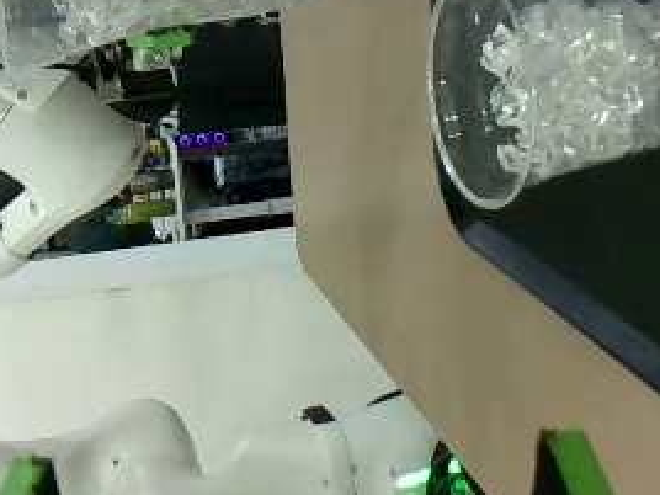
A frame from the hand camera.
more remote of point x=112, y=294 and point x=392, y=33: Point x=112, y=294
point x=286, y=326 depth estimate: 1263 millimetres
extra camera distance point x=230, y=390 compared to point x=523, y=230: 697 millimetres
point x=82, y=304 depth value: 1186 millimetres
